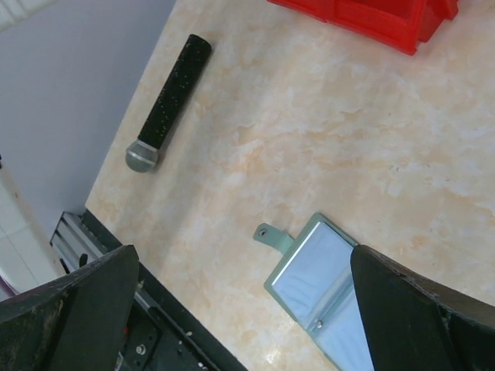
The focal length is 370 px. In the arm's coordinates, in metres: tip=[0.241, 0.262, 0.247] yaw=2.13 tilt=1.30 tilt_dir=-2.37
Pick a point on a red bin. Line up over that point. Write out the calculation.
Red bin: pixel (401, 20)
Where the gripper would land: (403, 300)
Offset right in the image ≈ 0.049 m
Offset up in the image ≈ 0.249 m
Image right, in the arm's axes = (cos(yaw), sin(yaw)) = (cos(2.13), sin(2.13)) = (-0.531, 0.848)
Image up, in the arm's axes = (-sin(yaw), cos(yaw)) = (-0.848, -0.531)
Move = offset right × image right + offset up × image up = 0.049 × (-0.531, 0.848) + 0.249 × (-0.848, -0.531) = (-0.237, -0.091) m
New position = tip + move = (0.241, 0.262) + (-0.237, -0.091) = (0.004, 0.171) m
Distance to move = √((-0.237)² + (-0.091)²) = 0.254 m
Lined up already (within 0.02 m)? 0.254 ≥ 0.02, so no
